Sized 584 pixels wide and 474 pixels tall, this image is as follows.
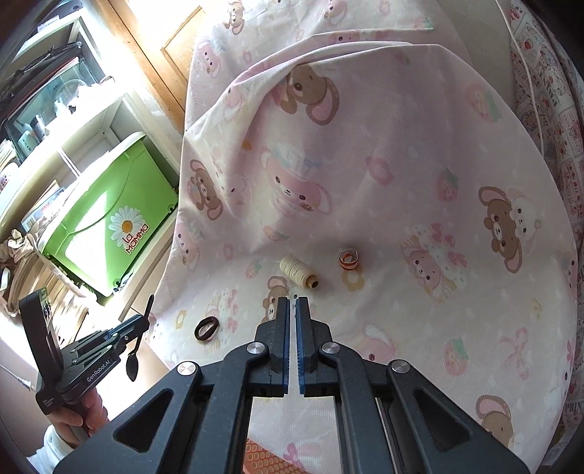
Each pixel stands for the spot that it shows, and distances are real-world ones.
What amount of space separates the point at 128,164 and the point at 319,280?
596 mm

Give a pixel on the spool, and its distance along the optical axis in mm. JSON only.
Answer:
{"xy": [297, 272], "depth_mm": 239}

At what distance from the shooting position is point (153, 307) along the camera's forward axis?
0.332 m

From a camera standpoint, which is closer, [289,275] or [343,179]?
[343,179]

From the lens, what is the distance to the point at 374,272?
220 millimetres

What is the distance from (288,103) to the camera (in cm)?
14.2

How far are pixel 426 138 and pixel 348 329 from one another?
177mm

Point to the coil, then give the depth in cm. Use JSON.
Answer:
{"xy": [348, 259], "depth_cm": 24.1}

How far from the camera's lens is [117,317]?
430mm

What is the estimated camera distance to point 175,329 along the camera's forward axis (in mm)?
300

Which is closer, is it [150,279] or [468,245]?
[468,245]

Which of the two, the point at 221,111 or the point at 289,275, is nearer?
the point at 221,111

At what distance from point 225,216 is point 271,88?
232mm

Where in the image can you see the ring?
(206, 328)

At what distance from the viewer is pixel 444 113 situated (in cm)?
11.5

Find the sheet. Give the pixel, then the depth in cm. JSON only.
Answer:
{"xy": [420, 175], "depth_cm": 15.3}

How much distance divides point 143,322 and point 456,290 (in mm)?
336

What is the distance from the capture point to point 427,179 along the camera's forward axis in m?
0.153

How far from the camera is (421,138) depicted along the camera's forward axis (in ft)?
0.432

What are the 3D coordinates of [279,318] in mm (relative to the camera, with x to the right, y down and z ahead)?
(-6, 34, 100)

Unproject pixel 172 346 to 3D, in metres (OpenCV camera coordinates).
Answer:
(-0.179, 0.152, 0.277)
